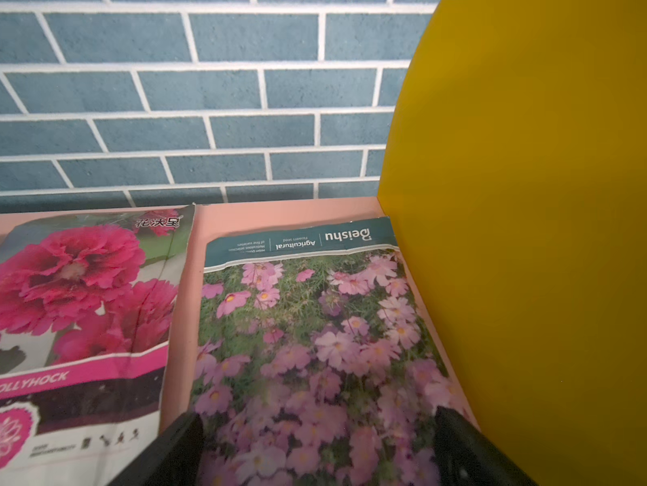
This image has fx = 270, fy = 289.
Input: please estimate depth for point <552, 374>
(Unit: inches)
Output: That's 2.9 in.
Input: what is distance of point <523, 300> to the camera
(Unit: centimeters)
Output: That's 8.2 cm.
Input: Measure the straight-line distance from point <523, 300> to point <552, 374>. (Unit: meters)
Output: Around 0.019 m.
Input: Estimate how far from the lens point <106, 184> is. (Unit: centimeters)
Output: Roughly 34.3 cm from the viewpoint.
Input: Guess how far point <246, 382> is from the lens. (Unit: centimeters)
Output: Roughly 10.8 cm from the viewpoint.
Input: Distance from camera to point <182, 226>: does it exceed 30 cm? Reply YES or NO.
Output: NO
